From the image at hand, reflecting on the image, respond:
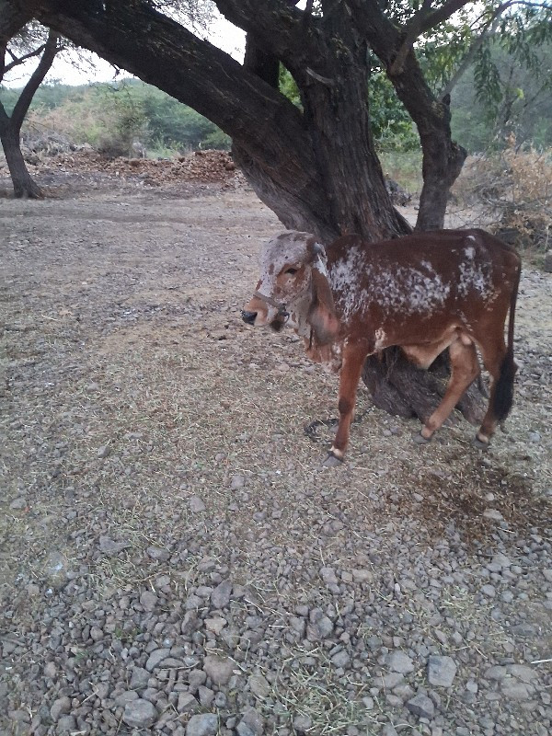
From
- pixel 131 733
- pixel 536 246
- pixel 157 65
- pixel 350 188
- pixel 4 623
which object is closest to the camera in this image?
pixel 131 733

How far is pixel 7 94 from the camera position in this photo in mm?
32375

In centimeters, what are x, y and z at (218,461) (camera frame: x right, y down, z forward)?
(-41, 67, 388)

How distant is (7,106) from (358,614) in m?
34.8

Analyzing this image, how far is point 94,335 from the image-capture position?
19.0 feet

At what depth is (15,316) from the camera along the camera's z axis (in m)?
6.27

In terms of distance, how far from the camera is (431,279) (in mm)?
3463

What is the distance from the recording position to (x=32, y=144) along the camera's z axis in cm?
2012

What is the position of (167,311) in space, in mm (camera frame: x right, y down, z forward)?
(-1294, -677, 6473)

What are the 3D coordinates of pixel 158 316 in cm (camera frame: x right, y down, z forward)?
(-137, -61, 632)

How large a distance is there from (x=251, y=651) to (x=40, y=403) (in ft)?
9.41

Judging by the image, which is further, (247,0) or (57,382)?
(57,382)

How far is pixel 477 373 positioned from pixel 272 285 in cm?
171

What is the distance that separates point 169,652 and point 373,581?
1140 mm

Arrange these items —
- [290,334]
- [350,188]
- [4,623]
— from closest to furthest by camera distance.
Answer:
[4,623] < [350,188] < [290,334]

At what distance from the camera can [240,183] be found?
16.8 metres

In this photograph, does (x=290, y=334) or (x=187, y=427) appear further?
(x=290, y=334)

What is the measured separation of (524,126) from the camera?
19.8 m

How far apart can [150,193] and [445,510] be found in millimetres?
13946

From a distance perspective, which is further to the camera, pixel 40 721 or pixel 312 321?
pixel 312 321

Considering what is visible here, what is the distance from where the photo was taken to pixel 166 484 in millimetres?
3664

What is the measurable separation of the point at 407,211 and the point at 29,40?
984 centimetres

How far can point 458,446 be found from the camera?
4.11 metres
